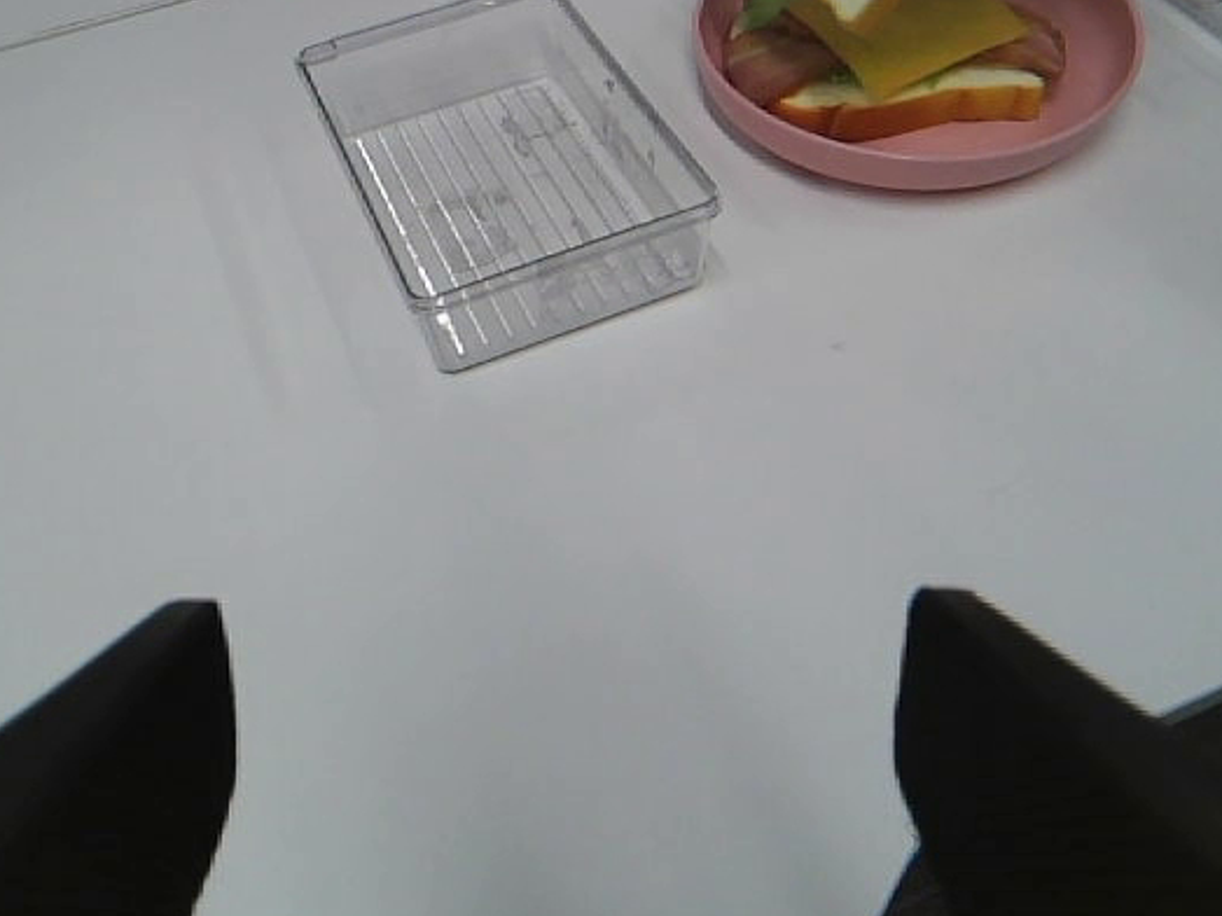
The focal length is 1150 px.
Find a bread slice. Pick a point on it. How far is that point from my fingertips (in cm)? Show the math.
Where the fingertips would meet: pixel (560, 674), depth ≈ 12.1 cm
Bread slice: pixel (968, 94), depth ≈ 53.8 cm
Forward = object depth − fingertip depth = 53.8 − 12.1 = 41.7 cm
Right of the fingertips ≈ 18.9 cm
Down from the fingertips ≈ -16.0 cm
Straight-line distance = √(forward² + right² + down²) = √(41.7² + 18.9² + (-16.0)²) = 48.5 cm
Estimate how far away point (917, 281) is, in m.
0.491
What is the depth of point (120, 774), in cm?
9.3
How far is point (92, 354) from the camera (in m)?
0.496
